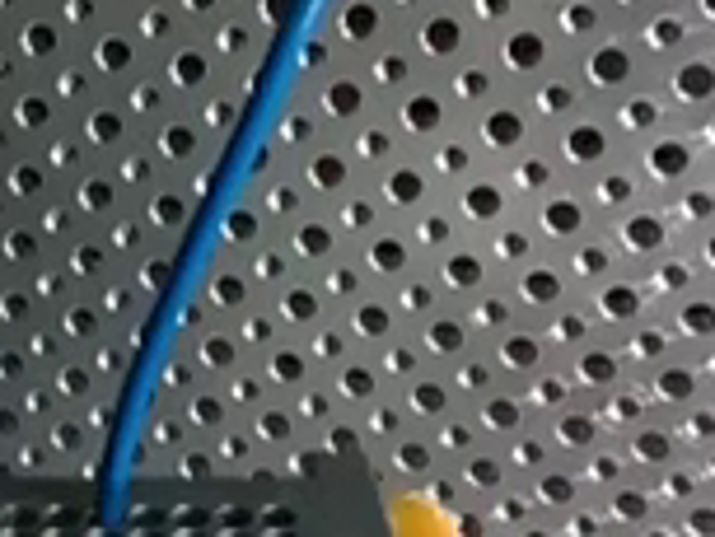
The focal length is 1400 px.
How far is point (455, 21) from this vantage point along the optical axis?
1.158ft

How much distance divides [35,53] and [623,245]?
0.159 m

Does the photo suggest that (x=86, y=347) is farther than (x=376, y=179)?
Yes

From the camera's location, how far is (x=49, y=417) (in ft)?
1.348

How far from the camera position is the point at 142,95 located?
1.209 ft

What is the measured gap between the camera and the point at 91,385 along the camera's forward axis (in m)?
0.405

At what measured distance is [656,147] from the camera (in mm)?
363

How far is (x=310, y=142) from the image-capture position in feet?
1.209

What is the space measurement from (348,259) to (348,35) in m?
0.060

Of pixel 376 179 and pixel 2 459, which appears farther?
pixel 2 459

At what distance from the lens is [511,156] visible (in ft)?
1.203

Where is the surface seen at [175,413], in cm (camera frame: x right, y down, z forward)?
(-5.3, 4.2, 40.7)

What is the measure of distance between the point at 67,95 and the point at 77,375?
0.288 feet

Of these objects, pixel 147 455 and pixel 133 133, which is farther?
pixel 147 455

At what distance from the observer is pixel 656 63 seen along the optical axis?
0.354 m

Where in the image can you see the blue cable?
(250, 133)

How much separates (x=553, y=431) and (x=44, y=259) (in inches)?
5.87

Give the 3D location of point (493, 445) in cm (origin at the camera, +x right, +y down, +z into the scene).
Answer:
(3.7, 5.0, 40.3)
